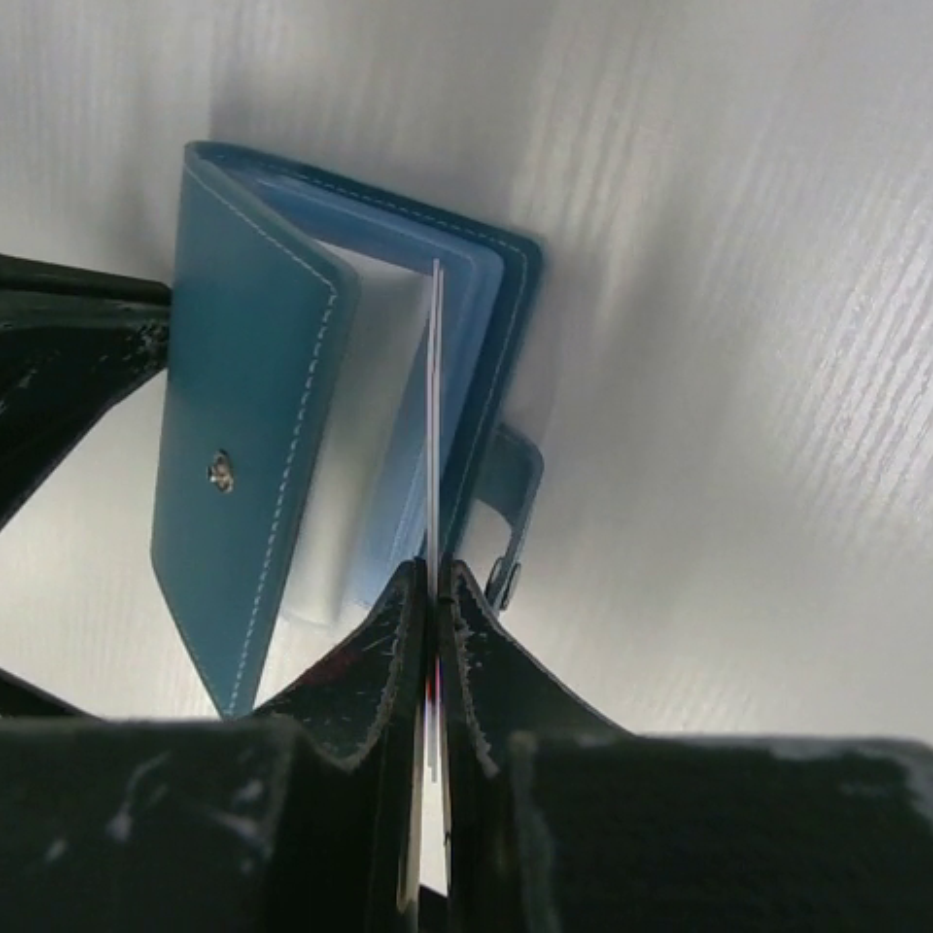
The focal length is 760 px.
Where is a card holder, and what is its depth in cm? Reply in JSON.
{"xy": [302, 263], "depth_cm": 12.4}
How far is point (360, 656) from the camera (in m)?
0.095
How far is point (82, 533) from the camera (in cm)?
23.7
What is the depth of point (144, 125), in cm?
17.5
